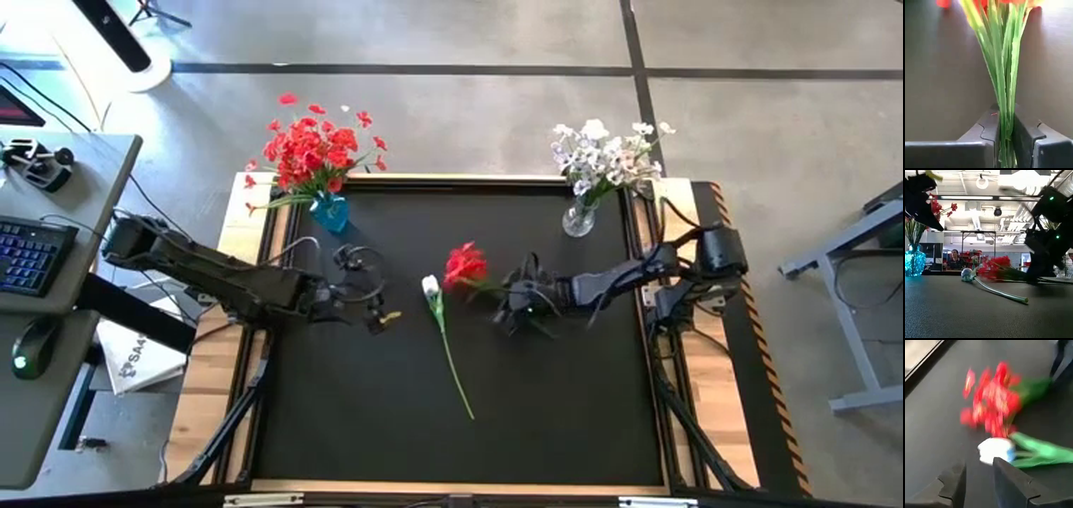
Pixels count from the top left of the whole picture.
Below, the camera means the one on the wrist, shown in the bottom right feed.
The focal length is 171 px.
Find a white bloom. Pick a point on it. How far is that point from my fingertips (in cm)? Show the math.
Where the fingertips would meet: pixel (981, 466), depth ≈ 11.0 cm
White bloom: pixel (996, 449), depth ≈ 23.7 cm
Forward = object depth - fingertip depth = 23.7 - 11.0 = 12.7 cm
Right of the fingertips ≈ 3.2 cm
Down from the fingertips ≈ 0.0 cm
Straight-line distance = √(forward² + right² + down²) = √(12.7² + 3.2² + 0.0²) = 13.1 cm
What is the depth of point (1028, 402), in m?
0.293
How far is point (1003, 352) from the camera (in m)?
0.405
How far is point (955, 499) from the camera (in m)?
0.062
